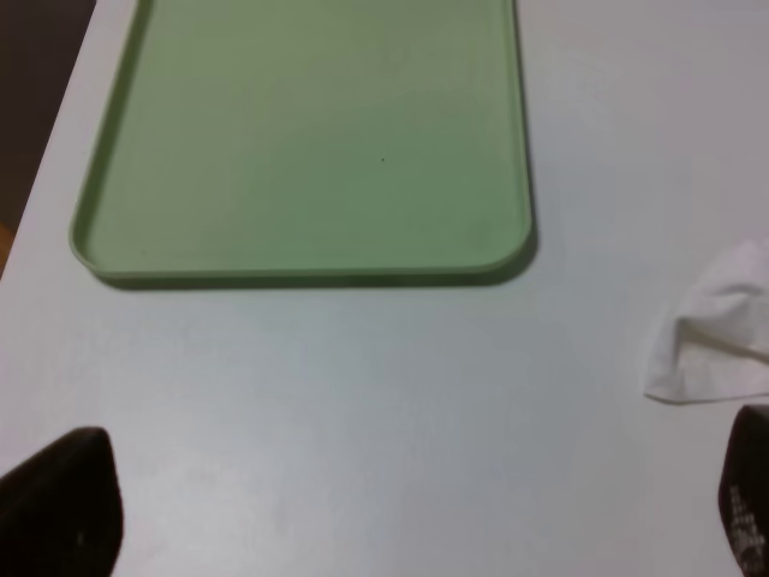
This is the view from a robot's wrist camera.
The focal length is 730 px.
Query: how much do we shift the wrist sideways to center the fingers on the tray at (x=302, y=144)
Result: 5.3 centimetres to the left
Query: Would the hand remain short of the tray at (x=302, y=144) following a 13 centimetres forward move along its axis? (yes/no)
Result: yes
